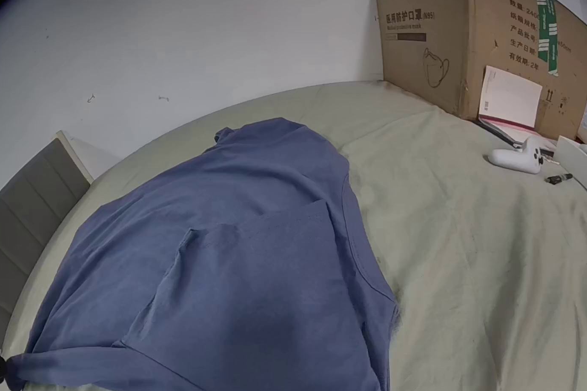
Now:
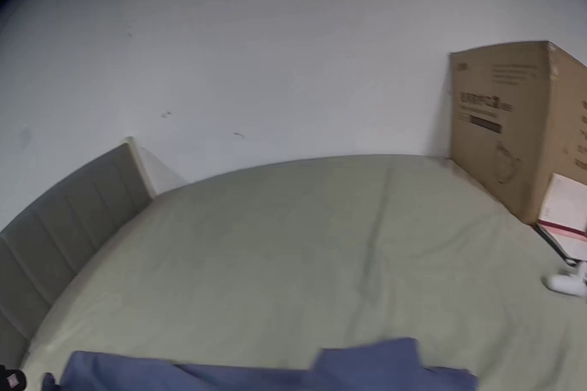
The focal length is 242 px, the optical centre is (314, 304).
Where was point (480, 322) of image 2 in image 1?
[407, 189]
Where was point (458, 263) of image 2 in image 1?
[379, 147]
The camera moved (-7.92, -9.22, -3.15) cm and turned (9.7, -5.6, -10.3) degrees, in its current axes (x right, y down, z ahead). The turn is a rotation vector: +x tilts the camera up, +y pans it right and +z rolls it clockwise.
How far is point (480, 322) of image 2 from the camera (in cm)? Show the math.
Same point in image 1: (407, 189)
Lens distortion: too large to triangulate
Estimated depth ≈ 28.4 cm
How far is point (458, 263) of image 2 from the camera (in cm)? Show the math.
Same point in image 1: (379, 147)
Lens distortion: too large to triangulate
Estimated depth ≈ 36.4 cm
